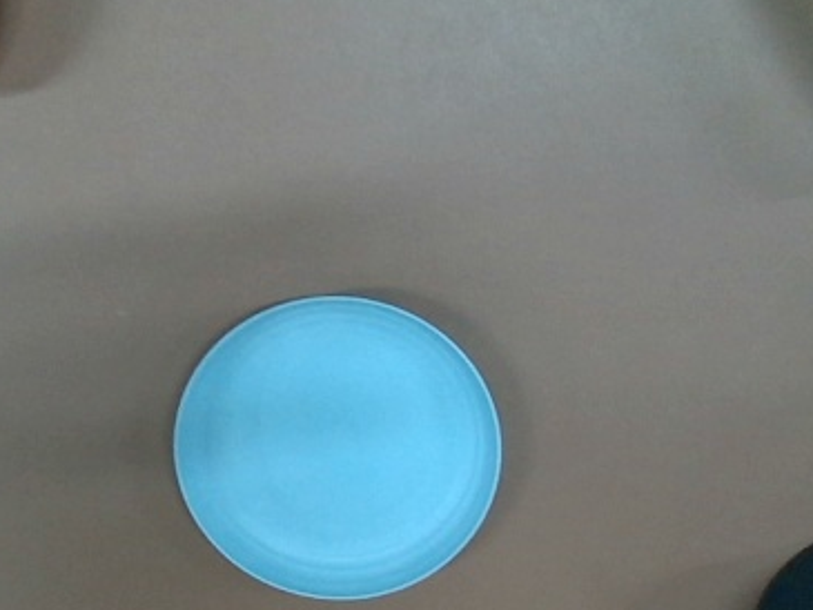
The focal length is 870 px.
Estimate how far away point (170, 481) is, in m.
0.562
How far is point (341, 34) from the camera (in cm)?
47.0
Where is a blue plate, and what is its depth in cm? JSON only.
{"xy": [335, 428], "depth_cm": 54.5}
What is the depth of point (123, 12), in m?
0.468
